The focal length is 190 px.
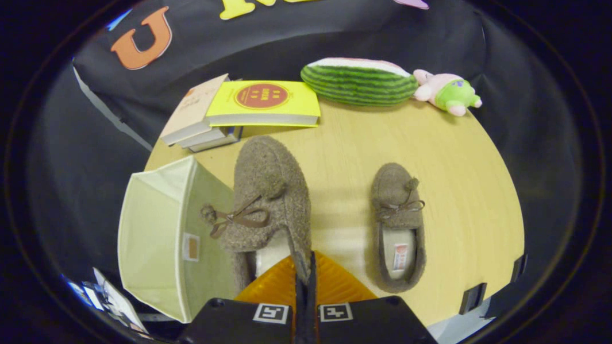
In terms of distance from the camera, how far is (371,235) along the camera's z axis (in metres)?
0.291

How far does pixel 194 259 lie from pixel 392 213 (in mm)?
267

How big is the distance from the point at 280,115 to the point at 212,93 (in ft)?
0.751

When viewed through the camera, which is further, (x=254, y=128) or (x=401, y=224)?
(x=254, y=128)

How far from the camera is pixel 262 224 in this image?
12.6 centimetres

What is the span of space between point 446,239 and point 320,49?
0.708 m

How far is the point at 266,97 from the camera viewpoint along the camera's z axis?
1.422 feet

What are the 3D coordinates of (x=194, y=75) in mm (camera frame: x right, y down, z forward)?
(-415, -428, 529)

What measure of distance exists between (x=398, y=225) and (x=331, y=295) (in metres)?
0.169

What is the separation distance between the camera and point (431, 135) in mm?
371

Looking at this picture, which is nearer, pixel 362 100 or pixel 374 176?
pixel 374 176

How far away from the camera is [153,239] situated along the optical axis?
0.864 feet

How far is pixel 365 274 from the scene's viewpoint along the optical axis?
257 millimetres

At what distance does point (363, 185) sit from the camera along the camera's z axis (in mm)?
347

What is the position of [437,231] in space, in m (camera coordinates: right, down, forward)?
(0.236, 0.118, 0.261)

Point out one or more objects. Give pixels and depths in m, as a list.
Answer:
- watermelon-slice plush (358, 82): 0.376 m
- small pink-and-green plush toy (447, 93): 0.339 m
- box (160, 244): 0.276 m
- table (447, 159): 0.330 m

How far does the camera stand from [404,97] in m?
0.400

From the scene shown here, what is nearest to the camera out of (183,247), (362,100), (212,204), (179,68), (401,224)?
(183,247)
